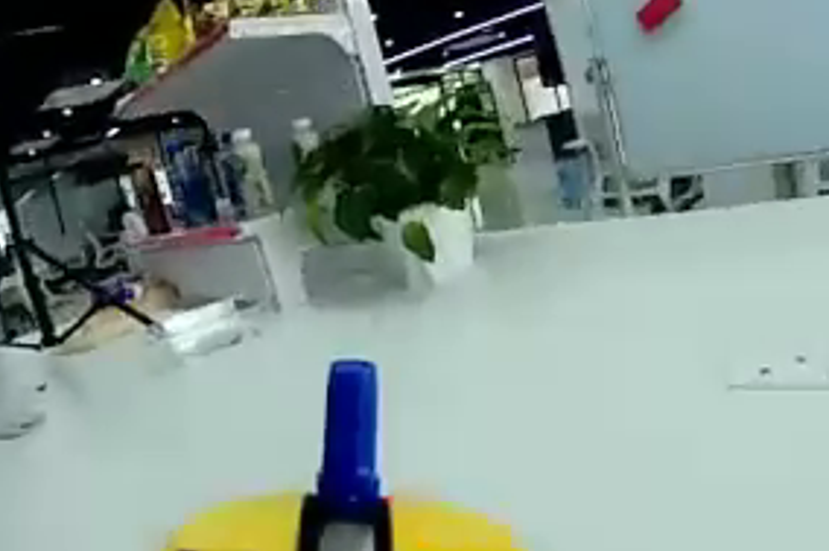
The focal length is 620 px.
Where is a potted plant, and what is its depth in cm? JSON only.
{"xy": [392, 176], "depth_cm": 90.6}
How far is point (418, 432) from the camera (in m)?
0.488
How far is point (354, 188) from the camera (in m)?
0.957
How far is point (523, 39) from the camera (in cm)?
562.4
